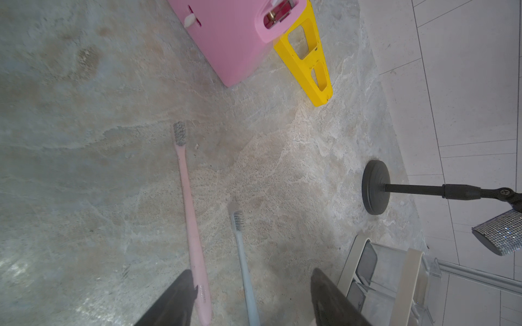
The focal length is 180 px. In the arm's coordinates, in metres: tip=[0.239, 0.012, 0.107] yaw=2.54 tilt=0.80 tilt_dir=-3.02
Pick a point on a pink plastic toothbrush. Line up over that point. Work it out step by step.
Pink plastic toothbrush: at (190, 214)
Spot straight below the gripper: (192, 231)
Offset right in the picture ~ -0.002 m
Offset up in the picture ~ 0.016 m
Picture right, in the arm's axes = (cos(yaw), sin(yaw)) = (cos(2.54), sin(2.54)) = (-0.824, 0.566)
Picture up, in the arm's axes = (-sin(yaw), cos(yaw)) = (-0.566, -0.824)
Move = offset right * picture right + offset up * picture up = -0.002 * (-0.824, 0.566) + 0.016 * (-0.566, -0.824) = (-0.007, -0.014) m
Target = tip + move = (0.239, 0.012) + (-0.007, -0.014) = (0.232, -0.002) m
Distance to move = sqrt((-0.007)**2 + (-0.014)**2) = 0.016 m
Lined up to begin with (within 0.02 m)? 0.016 < 0.02, so yes
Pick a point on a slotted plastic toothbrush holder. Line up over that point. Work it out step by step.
Slotted plastic toothbrush holder: at (406, 282)
Spot straight below the gripper: (192, 231)
Offset right in the picture ~ 0.286 m
Offset up in the picture ~ -0.100 m
Picture right, in the arm's axes = (cos(yaw), sin(yaw)) = (cos(2.54), sin(2.54)) = (-0.824, 0.566)
Picture up, in the arm's axes = (-sin(yaw), cos(yaw)) = (-0.566, -0.824)
Move = offset right * picture right + offset up * picture up = 0.286 * (-0.824, 0.566) + (-0.100) * (-0.566, -0.824) = (-0.179, 0.244) m
Target = tip + move = (0.239, 0.012) + (-0.179, 0.244) = (0.060, 0.256) m
Distance to move = sqrt((-0.179)**2 + 0.244**2) = 0.303 m
Lined up to begin with (within 0.02 m)? 0.303 >= 0.02, so no
